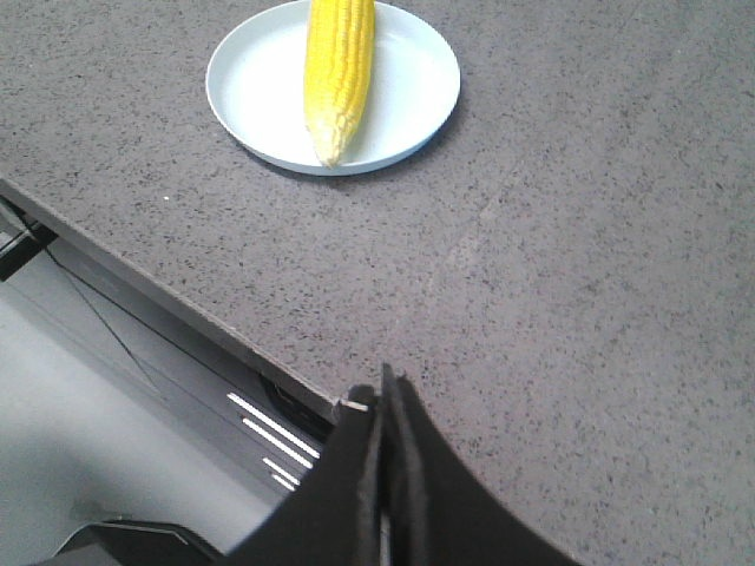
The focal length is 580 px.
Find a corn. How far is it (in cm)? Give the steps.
Location: (336, 73)
Opposite edges: (303, 80), (370, 85)
Apparent span = √((370 - 303)² + (85 - 80)²) = 67 px
True span ≈ 4.6 cm
Distance = focal length · true span / apparent span = 580 · 4.6 / 67 = 39.8 cm
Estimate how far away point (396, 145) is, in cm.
40.9
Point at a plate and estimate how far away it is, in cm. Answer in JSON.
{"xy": [407, 94], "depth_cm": 44.1}
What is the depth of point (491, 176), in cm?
40.3
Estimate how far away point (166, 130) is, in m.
0.419
